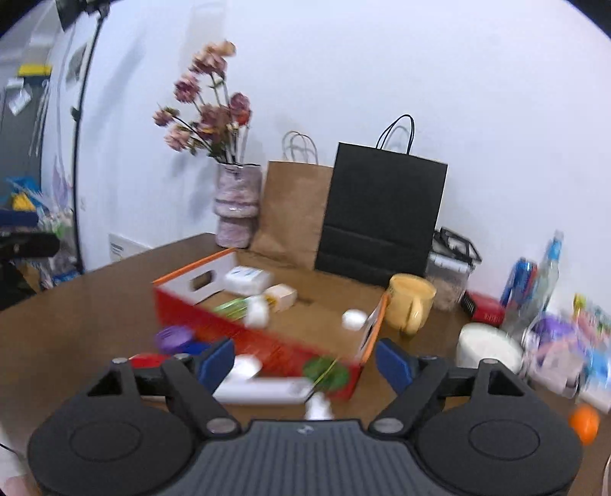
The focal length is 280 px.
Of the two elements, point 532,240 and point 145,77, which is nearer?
point 532,240

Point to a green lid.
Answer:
(327, 376)

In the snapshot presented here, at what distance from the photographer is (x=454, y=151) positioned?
0.581 metres

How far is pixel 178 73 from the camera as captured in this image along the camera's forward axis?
81.2 cm

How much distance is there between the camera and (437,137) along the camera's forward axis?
0.587 metres

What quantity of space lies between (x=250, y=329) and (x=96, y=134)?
159.0cm

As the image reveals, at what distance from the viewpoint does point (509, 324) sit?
51.8 centimetres

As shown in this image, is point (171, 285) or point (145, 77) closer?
point (171, 285)

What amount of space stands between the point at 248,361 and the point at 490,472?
348 mm

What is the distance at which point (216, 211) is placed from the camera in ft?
2.493

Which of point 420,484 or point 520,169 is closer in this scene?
point 420,484

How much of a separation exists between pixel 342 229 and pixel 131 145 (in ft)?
3.484

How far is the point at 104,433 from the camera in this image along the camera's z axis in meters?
0.043

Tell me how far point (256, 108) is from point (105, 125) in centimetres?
99.0

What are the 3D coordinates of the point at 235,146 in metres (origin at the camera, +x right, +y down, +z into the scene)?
(-0.200, -0.358, 0.716)

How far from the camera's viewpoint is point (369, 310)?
52.4 cm

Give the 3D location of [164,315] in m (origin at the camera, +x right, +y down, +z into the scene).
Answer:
(-0.225, 0.064, 0.404)

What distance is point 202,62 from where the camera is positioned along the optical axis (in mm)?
433
